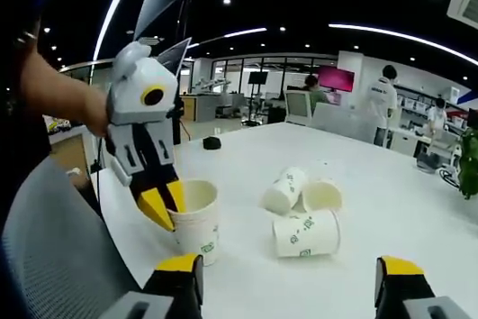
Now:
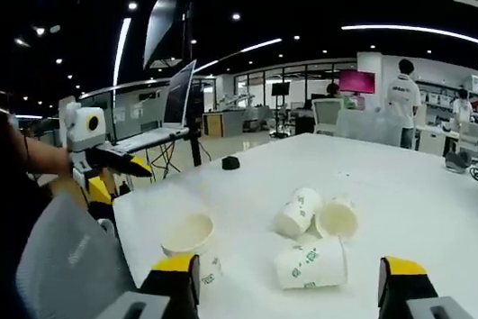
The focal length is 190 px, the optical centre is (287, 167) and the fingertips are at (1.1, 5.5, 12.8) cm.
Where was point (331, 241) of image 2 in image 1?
[324, 212]
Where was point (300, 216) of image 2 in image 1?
[289, 192]
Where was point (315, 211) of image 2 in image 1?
[302, 188]
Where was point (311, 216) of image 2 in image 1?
[298, 193]
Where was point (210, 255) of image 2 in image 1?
[211, 223]
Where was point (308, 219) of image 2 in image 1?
[296, 195]
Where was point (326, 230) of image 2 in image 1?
[312, 206]
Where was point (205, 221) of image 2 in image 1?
[207, 186]
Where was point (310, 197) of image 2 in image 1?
[298, 176]
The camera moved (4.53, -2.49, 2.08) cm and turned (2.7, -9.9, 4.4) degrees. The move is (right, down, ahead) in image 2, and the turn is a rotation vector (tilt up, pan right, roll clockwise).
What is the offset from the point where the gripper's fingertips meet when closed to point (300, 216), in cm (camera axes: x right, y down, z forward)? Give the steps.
Same point in image 1: (289, 192)
Lens distortion: small
With the camera's turn undone = (289, 192) rotated by (-2.7, 9.9, -4.4) degrees = (325, 200)
Disparity in x = 325 - 300 = 25 px
Pixels from centre = 325 - 287 = 38 px
Depth = (focal length · move right - pixels from centre · move ahead) / disparity = (190 · 4.53 - 38 · 2.08) / 25 = (860.7 - 79.04) / 25 = 781.66 / 25 = 31.3 cm
Right of the camera ≈ 2.1 cm
Down from the camera ≈ 8.3 cm
From the fingertips = (right, down, depth) - fingertips = (2.1, 8.3, 31.3) - (1.1, 5.5, 12.8) = (1.0, 2.8, 18.5) cm
If I closed now, would that point be between the fingertips? no
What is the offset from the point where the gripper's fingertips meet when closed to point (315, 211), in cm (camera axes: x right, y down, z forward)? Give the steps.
Same point in image 1: (302, 188)
Lens distortion: small
With the camera's turn undone = (302, 188) rotated by (-2.7, 9.9, -4.4) degrees = (338, 195)
Disparity in x = 338 - 315 = 23 px
Pixels from centre = 338 - 287 = 51 px
Depth = (focal length · move right - pixels from centre · move ahead) / disparity = (190 · 4.53 - 51 · 2.08) / 23 = (860.7 - 106.08) / 23 = 754.62 / 23 = 32.8 cm
Right of the camera = (x - centre x) · depth / focal length = (315 - 287) · 32.8 / 190 = 4.8 cm
Down from the camera = (y - centre y) · depth / focal length = (211 - 167) · 32.8 / 190 = 7.6 cm
From the fingertips = (right, down, depth) - fingertips = (4.8, 7.6, 32.8) - (1.1, 5.5, 12.8) = (3.7, 2.1, 20.0) cm
If I closed now, would that point be between the fingertips? no
